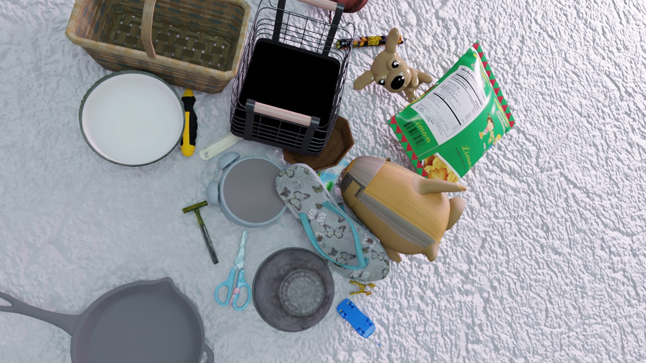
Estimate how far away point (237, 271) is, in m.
0.778
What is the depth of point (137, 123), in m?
0.705
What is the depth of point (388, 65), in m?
0.811
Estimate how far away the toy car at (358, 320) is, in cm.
82.7
